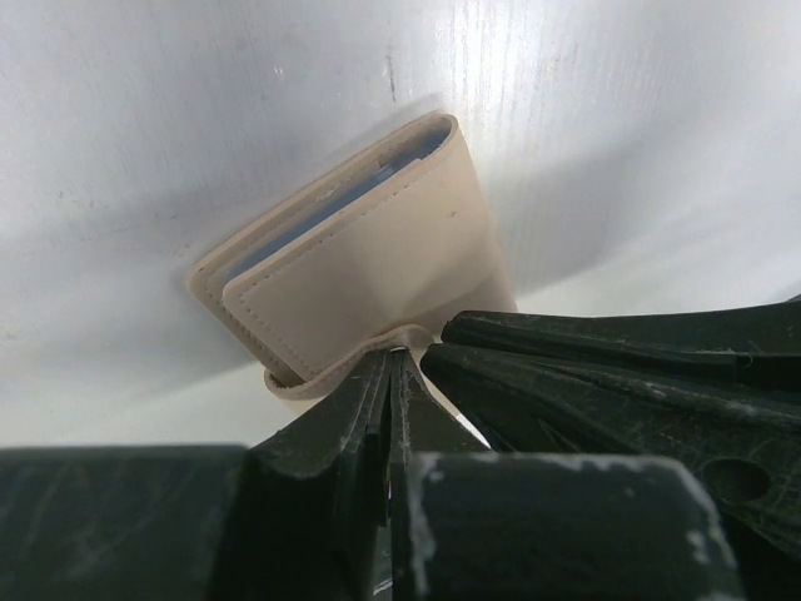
**Question:** What's the distance between the gripper's fingertips and the card holder at [359, 266]? Round it.
**Answer:** 4 centimetres.

